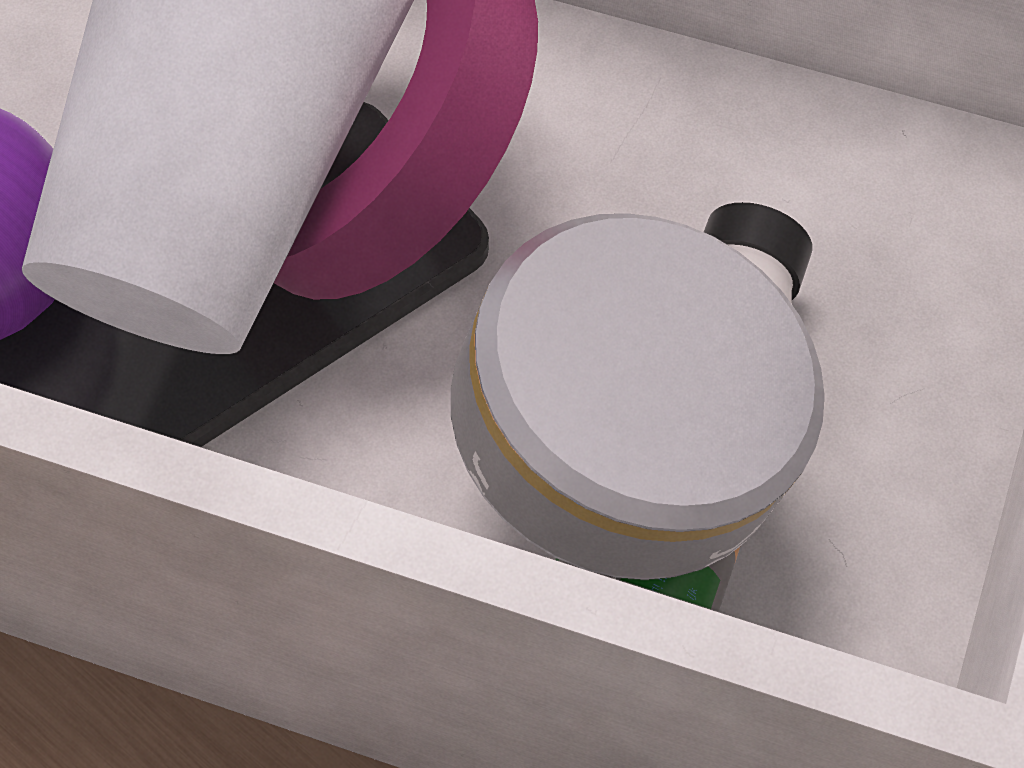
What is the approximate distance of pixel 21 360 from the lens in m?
0.563

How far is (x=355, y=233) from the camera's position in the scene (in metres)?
0.514

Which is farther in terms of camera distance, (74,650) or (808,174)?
(808,174)

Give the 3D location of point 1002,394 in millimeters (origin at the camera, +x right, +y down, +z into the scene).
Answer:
(135, 3, 567)

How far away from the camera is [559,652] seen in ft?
1.369

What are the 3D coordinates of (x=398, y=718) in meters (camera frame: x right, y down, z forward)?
(-0.027, 0.079, 0.485)

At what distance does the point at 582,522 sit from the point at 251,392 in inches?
5.22

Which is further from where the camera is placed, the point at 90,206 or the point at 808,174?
the point at 808,174

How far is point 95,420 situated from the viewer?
429 millimetres

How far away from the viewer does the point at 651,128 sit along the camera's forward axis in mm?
613

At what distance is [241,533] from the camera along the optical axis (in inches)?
16.61

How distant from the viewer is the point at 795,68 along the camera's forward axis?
2.047ft

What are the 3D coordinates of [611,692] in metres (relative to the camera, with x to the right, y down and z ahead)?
(0.021, 0.064, 0.426)

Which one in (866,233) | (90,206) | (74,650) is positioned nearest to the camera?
(90,206)

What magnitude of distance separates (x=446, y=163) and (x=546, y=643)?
145 mm

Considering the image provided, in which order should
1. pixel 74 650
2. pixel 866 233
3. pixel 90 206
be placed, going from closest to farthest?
pixel 90 206
pixel 74 650
pixel 866 233

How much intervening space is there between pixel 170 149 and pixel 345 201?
0.054m

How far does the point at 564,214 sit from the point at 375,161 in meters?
0.098

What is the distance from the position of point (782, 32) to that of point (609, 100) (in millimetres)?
55

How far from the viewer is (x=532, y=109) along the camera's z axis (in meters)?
0.616

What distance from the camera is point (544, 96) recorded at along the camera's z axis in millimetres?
619

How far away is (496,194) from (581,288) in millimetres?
127
